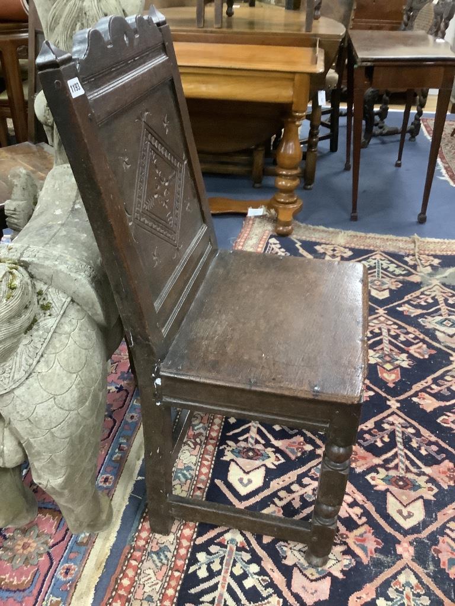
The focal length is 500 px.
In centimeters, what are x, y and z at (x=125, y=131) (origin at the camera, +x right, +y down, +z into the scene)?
(-18, -31, 90)

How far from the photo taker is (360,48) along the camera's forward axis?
7.87ft

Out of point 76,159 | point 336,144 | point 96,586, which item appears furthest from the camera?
point 336,144

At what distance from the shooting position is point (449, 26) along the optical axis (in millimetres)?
4848

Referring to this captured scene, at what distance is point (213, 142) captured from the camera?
304 centimetres

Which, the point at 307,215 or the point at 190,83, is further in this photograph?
the point at 307,215

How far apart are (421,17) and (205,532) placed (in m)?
5.03

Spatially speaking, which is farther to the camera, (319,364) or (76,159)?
(319,364)

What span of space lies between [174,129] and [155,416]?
65 centimetres

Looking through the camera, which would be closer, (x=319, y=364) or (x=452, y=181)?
(x=319, y=364)

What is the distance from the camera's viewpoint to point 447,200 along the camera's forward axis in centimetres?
296

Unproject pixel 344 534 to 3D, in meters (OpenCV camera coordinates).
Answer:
(0.29, 0.58, 1.25)

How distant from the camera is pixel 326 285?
1.25m

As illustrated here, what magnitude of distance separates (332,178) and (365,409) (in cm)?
201

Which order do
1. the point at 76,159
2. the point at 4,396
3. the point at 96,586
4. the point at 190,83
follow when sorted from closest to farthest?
the point at 76,159 → the point at 4,396 → the point at 96,586 → the point at 190,83

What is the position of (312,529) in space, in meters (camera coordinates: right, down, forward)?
(0.19, 0.51, 1.12)

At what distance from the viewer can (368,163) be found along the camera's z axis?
11.3 feet

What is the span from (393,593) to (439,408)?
2.16 feet

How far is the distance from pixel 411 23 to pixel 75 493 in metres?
3.77

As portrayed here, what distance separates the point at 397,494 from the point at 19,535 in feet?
3.22

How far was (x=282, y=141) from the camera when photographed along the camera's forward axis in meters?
2.37

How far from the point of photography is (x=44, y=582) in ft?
3.72

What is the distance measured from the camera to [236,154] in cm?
327
